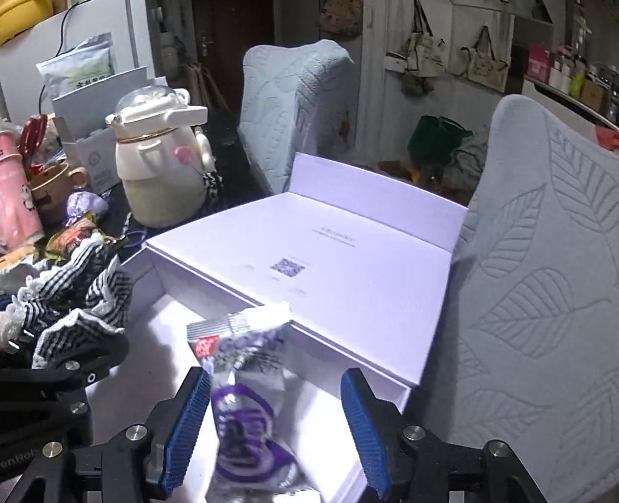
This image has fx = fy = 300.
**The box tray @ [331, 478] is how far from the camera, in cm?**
14.5 centimetres.

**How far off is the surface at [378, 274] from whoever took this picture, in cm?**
23.5 centimetres.

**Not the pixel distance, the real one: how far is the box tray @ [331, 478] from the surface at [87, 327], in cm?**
16.6 centimetres.

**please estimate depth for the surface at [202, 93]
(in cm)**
80.1 centimetres.

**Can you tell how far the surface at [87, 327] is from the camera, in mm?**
120 millimetres.

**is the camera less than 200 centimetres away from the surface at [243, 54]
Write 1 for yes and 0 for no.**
0

